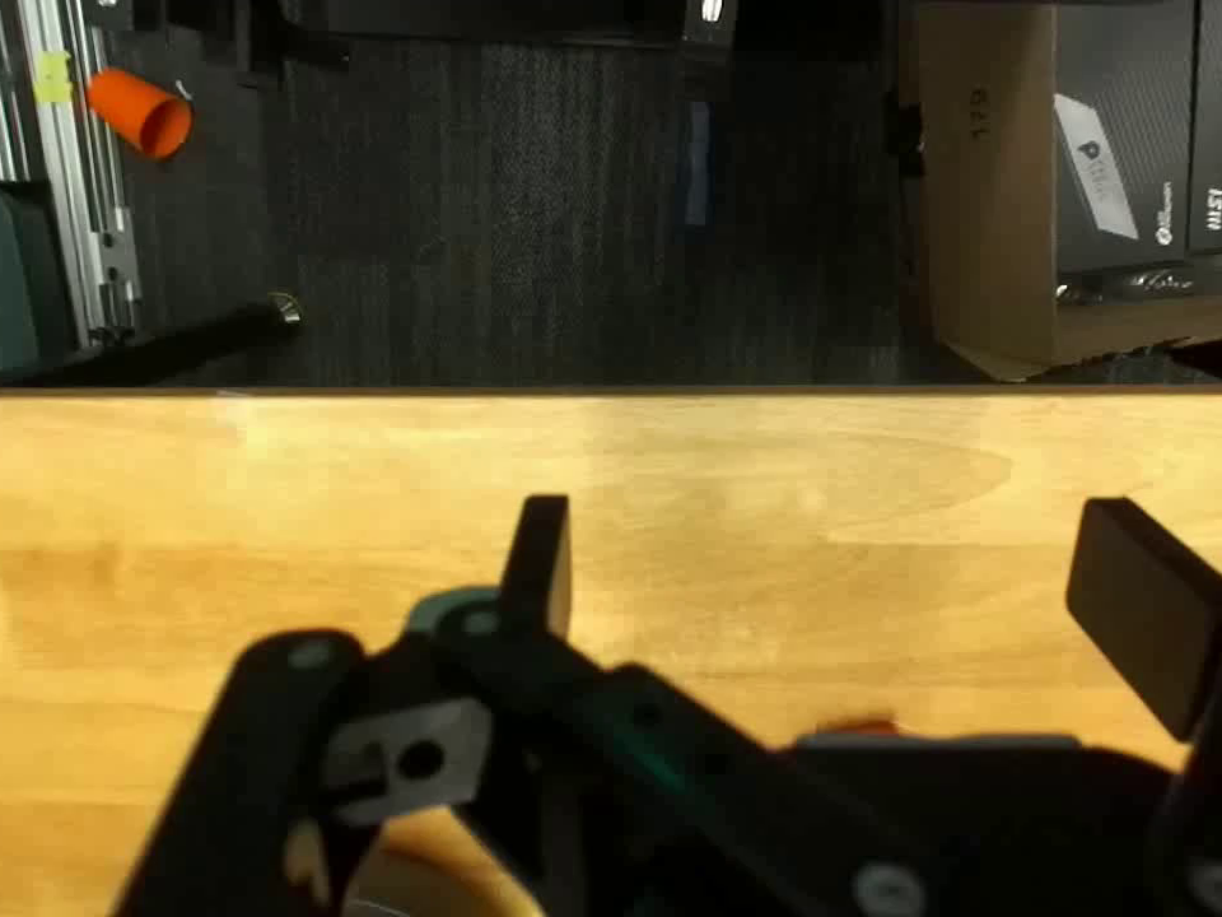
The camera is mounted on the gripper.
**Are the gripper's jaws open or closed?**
The gripper's jaws are wide open.

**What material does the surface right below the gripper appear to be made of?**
Light-coloured wood

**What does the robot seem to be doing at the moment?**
It seems to be holding its empty gripper over the table, perhaps before picking something up.

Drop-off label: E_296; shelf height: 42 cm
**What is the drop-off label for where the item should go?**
The drop-off label is E_296.

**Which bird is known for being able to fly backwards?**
The hummingbird

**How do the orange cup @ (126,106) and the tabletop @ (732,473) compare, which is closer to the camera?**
tabletop

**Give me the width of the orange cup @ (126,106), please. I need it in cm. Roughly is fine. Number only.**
7

